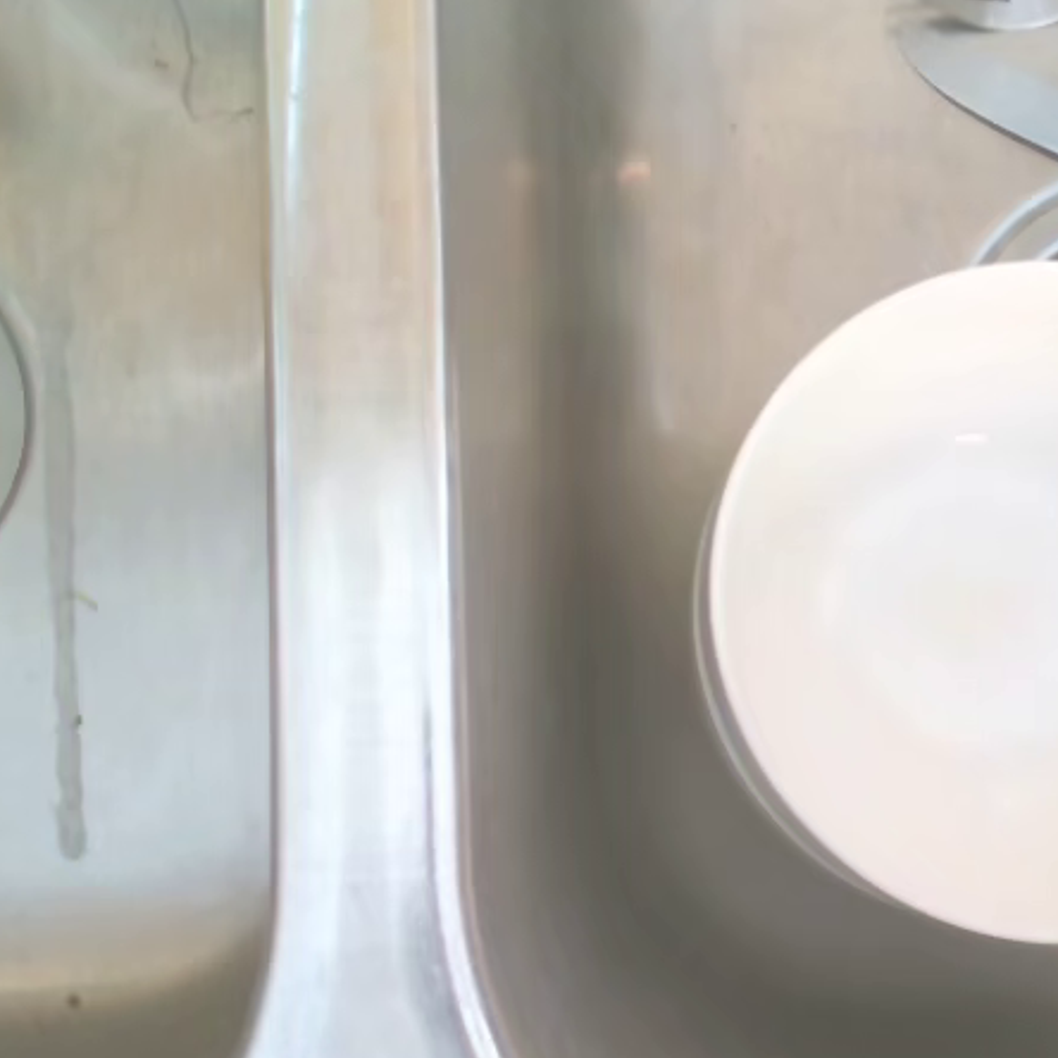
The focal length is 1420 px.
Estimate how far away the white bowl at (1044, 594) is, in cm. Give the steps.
Physical size ~ 14.8 cm
Edge pixels: (1047, 263), (1047, 942)
Size in the image = 942 - 263 = 679 px
Distance = focal length * physical size / size in the image = 1420 * 14.8 / 679 = 31.0 cm
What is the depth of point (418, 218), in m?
0.24
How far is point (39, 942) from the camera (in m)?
0.41
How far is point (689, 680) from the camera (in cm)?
41.0
